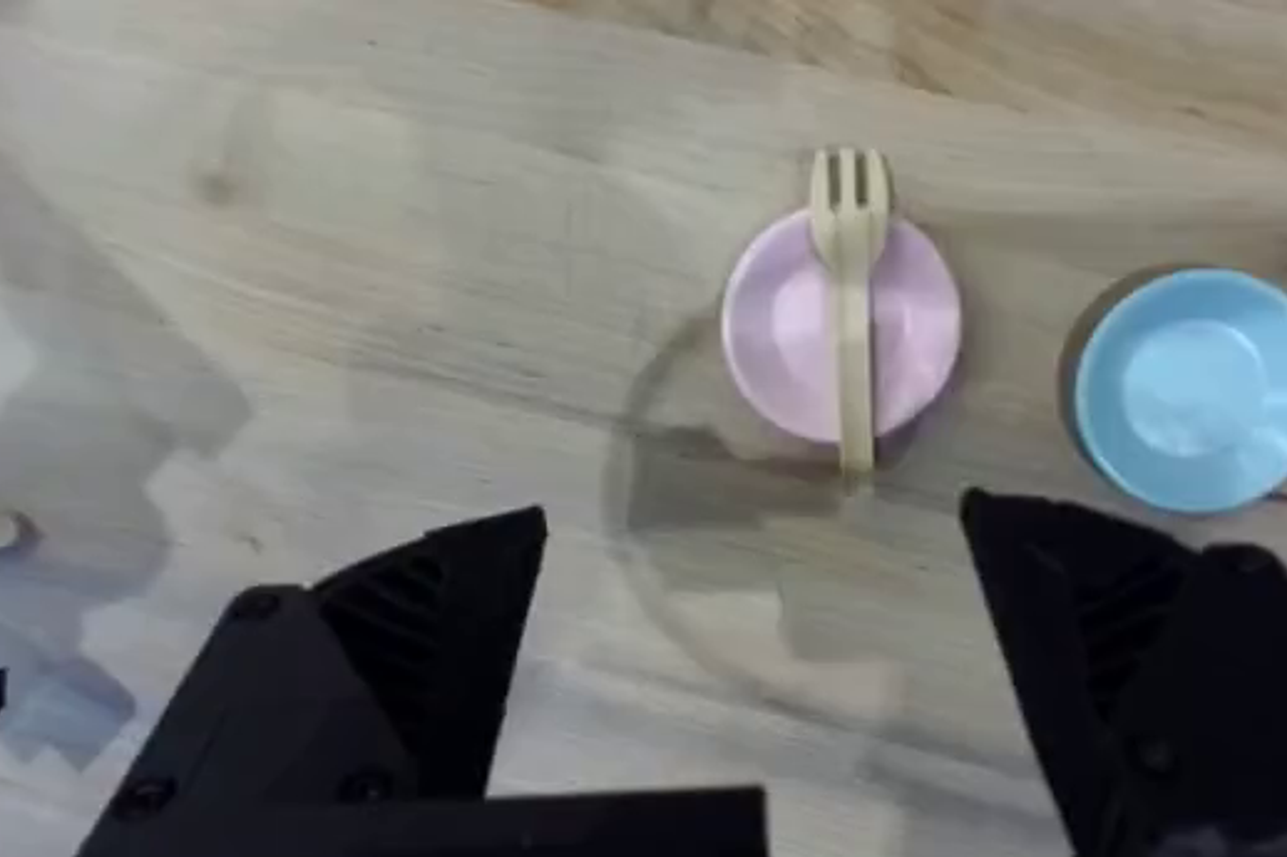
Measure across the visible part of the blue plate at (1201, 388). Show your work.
True span: about 8.0 cm
Edge pixels: (1196, 267), (1196, 512)
Apparent span = 512 - 267 = 245 px
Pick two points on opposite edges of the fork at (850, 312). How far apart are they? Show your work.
True span: about 11.7 cm
Edge pixels: (850, 147), (850, 493)
Apparent span = 493 - 147 = 346 px
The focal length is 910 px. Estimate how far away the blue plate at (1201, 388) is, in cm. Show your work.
Depth = focal length * true span / apparent span = 910 * 8.0 / 245 = 29.7 cm
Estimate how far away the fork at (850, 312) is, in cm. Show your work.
Depth = focal length * true span / apparent span = 910 * 11.7 / 346 = 30.8 cm
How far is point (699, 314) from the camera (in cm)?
31.6
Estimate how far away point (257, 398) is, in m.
0.337
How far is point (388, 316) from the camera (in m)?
0.328
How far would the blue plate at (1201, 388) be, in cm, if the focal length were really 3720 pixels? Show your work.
Depth = focal length * true span / apparent span = 3720 * 8.0 / 245 = 121.5 cm
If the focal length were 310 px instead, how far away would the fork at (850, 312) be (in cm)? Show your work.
Depth = focal length * true span / apparent span = 310 * 11.7 / 346 = 10.5 cm
